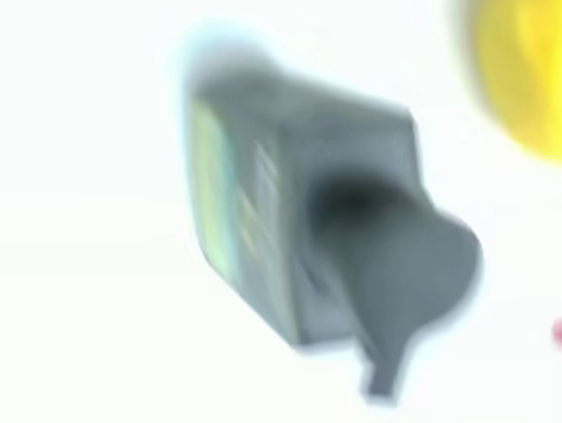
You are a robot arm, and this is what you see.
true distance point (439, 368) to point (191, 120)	5.2 inches
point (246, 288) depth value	13.4 inches
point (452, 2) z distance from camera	15.7 inches
